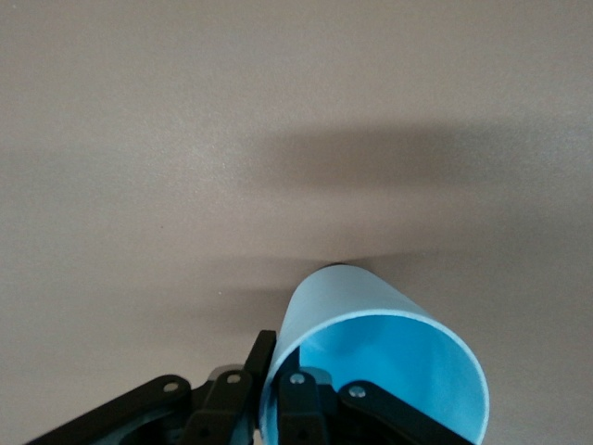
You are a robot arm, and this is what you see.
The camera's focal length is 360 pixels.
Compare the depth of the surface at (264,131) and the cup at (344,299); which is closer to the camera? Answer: The cup at (344,299)
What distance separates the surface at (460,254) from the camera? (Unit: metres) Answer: Roughly 0.191 metres
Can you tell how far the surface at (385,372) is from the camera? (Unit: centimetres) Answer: Roughly 19.1 centimetres
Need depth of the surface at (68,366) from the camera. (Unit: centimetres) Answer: Roughly 22.2 centimetres
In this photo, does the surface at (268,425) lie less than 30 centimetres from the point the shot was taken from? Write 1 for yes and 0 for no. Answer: 1
